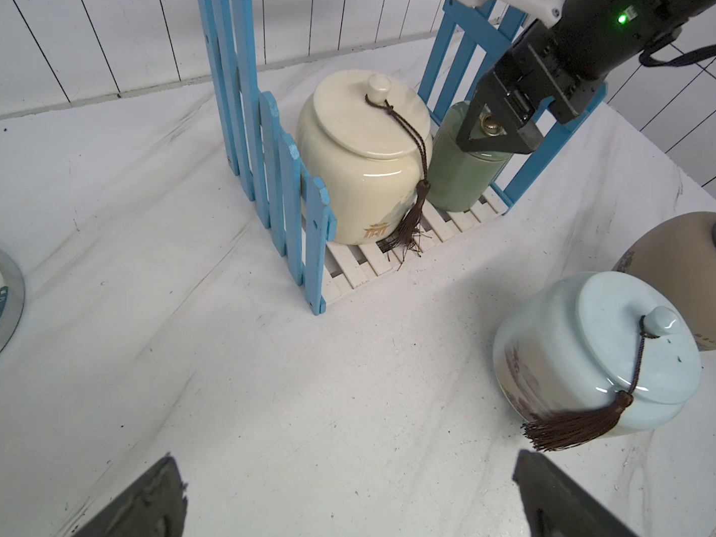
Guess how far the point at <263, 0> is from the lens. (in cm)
44.6
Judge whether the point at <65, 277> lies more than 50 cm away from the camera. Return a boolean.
False
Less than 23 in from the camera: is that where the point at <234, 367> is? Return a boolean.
True
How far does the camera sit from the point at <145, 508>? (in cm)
7.6
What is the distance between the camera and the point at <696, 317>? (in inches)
12.2
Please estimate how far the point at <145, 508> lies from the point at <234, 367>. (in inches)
8.9
